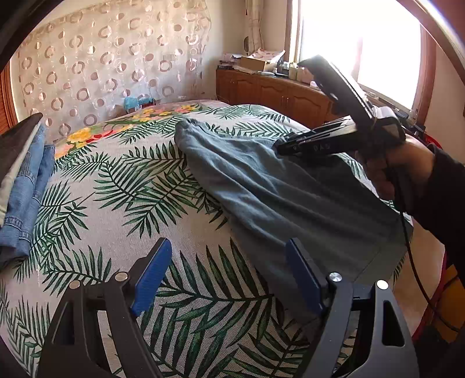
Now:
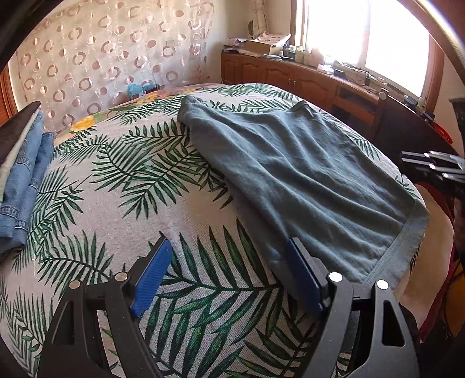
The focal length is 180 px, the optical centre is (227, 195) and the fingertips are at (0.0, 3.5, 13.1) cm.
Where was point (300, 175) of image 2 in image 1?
[286, 199]
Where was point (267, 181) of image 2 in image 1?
[257, 205]
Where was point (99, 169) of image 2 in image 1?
[102, 187]
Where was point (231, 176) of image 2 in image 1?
[225, 200]
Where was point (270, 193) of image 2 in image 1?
[260, 216]
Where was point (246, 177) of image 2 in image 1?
[238, 201]
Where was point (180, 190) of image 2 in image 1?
[180, 212]
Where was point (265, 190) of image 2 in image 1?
[255, 213]
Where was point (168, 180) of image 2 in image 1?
[168, 202]
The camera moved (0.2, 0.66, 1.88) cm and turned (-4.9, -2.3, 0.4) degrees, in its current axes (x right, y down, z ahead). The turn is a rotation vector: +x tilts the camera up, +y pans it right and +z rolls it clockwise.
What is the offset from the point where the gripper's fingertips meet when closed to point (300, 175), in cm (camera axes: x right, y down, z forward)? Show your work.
In image 1: (286, 199)
Lens distortion: small
Without the rotation = (286, 199) rotated by (4.9, 2.3, -0.4) degrees = (294, 183)
Shift in y = 183 − 175 = 8 px, too small to triangulate
Depth ≈ 15.4 cm
Right of the camera ≈ 6.6 cm
Down from the camera ≈ -1.8 cm
Offset = (right, down, depth) − fingertips = (6.6, -1.8, 15.4) − (0.0, 3.5, 13.1) = (6.6, -5.3, 2.3) cm
If I closed now, would that point be between the fingertips? no
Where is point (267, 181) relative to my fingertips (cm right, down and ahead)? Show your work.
In image 1: (257, 205)
Lens distortion: small
Without the rotation = (257, 205) rotated by (4.9, 2.3, -0.4) degrees = (264, 189)
Shift in y = 189 − 181 = 8 px, too small to triangulate
Depth ≈ 14.3 cm
Right of the camera = (x − centre x) × depth / focal length = (267 − 227) × 14.3 / 180 = 3.2 cm
Down from the camera = (y − centre y) × depth / focal length = (181 − 195) × 14.3 / 180 = -1.1 cm
Offset = (right, down, depth) − fingertips = (3.2, -1.1, 14.3) − (0.0, 3.5, 13.1) = (3.2, -4.6, 1.2) cm
If I closed now, would that point be between the fingertips? no
